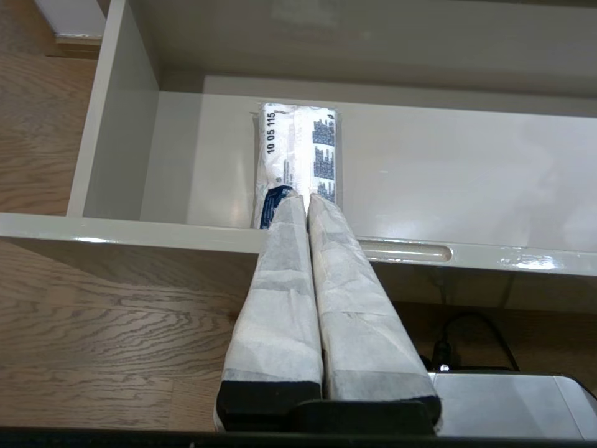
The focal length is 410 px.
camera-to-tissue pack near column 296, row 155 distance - 508 mm
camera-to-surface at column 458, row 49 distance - 523 mm
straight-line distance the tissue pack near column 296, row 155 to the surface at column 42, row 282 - 711 mm
